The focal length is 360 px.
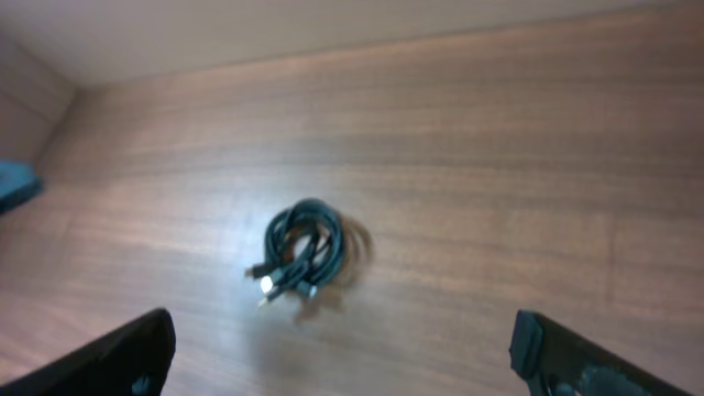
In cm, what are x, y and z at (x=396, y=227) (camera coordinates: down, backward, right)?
(3.7, -43.6, 5.9)

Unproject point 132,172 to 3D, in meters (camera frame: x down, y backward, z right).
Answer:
(-0.047, -0.672, -0.409)

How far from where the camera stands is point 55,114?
86.1cm

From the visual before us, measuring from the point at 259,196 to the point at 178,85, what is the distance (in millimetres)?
390

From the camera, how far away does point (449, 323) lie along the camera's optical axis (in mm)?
368

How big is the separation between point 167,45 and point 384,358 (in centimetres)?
69.7

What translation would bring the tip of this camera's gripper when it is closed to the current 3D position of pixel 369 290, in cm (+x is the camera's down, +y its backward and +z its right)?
(7.4, -31.8, 2.4)

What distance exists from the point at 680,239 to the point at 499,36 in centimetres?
33.6

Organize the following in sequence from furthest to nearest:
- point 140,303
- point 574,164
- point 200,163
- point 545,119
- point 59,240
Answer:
point 59,240 → point 200,163 → point 140,303 → point 545,119 → point 574,164

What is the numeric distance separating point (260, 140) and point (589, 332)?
501 millimetres

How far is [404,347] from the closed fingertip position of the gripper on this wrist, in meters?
0.310

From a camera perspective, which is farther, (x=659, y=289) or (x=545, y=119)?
(x=545, y=119)

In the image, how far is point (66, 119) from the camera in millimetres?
860

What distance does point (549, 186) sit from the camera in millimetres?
393

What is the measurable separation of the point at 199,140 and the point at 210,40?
193mm

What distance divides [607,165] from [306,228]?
1.158ft

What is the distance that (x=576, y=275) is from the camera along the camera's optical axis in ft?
1.137

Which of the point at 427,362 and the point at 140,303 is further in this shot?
the point at 140,303

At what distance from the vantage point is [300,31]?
60.2 cm

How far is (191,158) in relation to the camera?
626 mm

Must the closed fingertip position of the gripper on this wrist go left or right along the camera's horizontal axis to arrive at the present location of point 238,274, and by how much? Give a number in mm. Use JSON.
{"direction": "left", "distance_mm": 150}

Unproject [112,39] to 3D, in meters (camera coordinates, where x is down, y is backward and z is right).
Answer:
(-0.321, -0.717, -0.478)

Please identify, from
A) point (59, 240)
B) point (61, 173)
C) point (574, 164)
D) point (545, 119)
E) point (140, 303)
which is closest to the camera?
point (574, 164)

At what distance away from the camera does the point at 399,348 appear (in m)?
0.374

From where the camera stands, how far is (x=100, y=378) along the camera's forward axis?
67mm

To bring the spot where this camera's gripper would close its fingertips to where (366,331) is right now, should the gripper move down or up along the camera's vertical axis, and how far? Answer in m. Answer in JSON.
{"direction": "down", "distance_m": 0.114}

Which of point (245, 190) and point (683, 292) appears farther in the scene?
point (245, 190)
